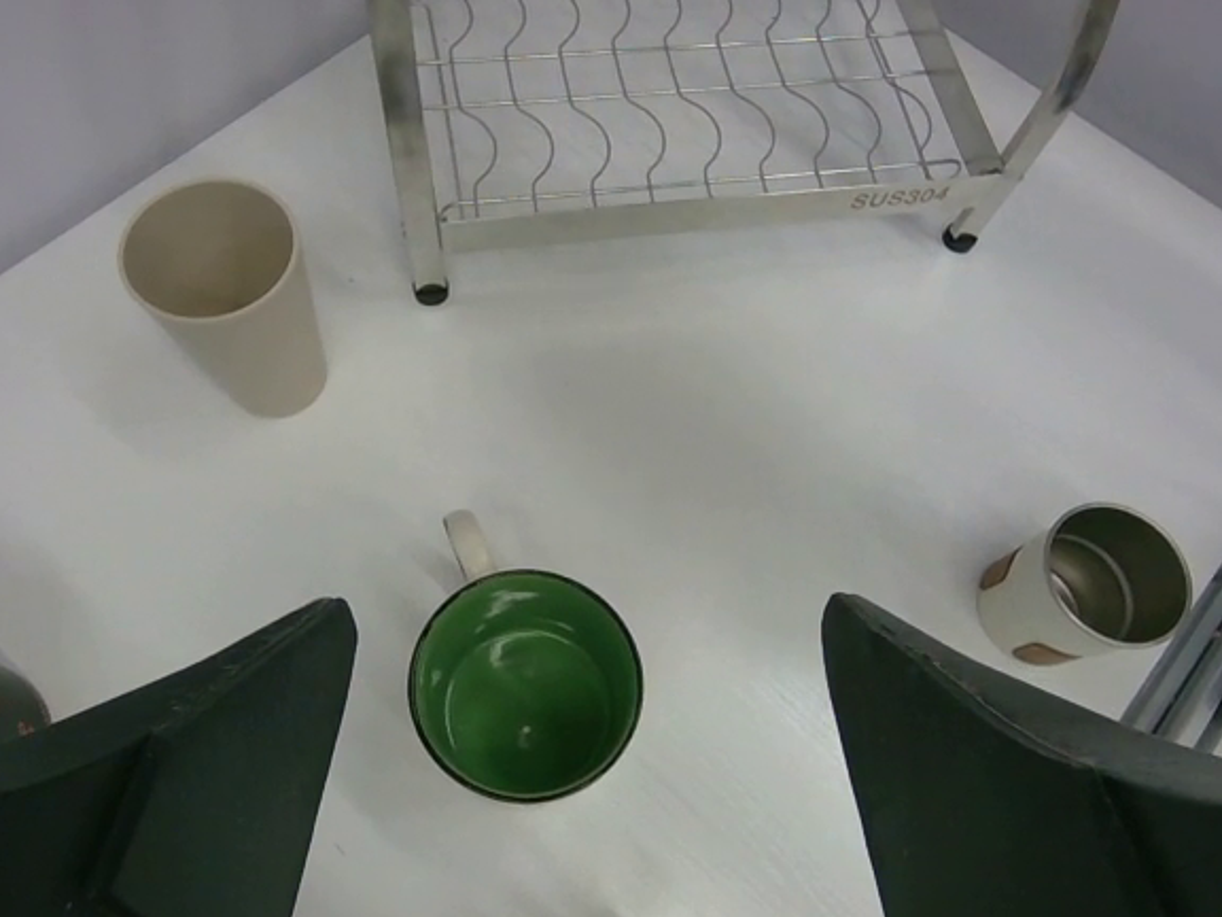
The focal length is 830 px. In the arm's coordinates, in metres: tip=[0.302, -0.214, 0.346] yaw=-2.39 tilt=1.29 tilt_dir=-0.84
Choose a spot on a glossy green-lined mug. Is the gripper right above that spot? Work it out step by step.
Glossy green-lined mug: at (522, 673)
Where the gripper would land: (564, 783)
Gap right in the picture ≈ -0.023 m
Gap up in the picture ≈ 0.060 m
Picture right, in the arm's axes = (cos(yaw), sin(yaw)) = (cos(-2.39), sin(-2.39)) = (-0.731, -0.683)
Picture up, in the arm's axes = (-sin(yaw), cos(yaw)) = (0.683, -0.731)
Move = gap right * picture right + gap up * picture up = -0.023 * (-0.731, -0.683) + 0.060 * (0.683, -0.731) = (0.058, -0.028) m
Goal = tip + move = (0.302, -0.214) + (0.058, -0.028) = (0.360, -0.242) m
Length of the move = sqrt(0.058^2 + (-0.028)^2) = 0.064 m
Lined up (within 0.02 m)? 0.064 >= 0.02, so no
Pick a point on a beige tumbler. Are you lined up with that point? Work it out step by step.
Beige tumbler: at (213, 260)
Where the gripper would land: (564, 783)
Gap right in the picture ≈ -0.199 m
Gap up in the picture ≈ 0.269 m
Picture right, in the arm's axes = (cos(yaw), sin(yaw)) = (cos(-2.39), sin(-2.39)) = (-0.731, -0.683)
Picture up, in the arm's axes = (-sin(yaw), cos(yaw)) = (0.683, -0.731)
Move = gap right * picture right + gap up * picture up = -0.199 * (-0.731, -0.683) + 0.269 * (0.683, -0.731) = (0.329, -0.061) m
Goal = tip + move = (0.302, -0.214) + (0.329, -0.061) = (0.631, -0.275) m
Length of the move = sqrt(0.329^2 + (-0.061)^2) = 0.335 m
Lined up (within 0.02 m)? 0.335 >= 0.02, so no
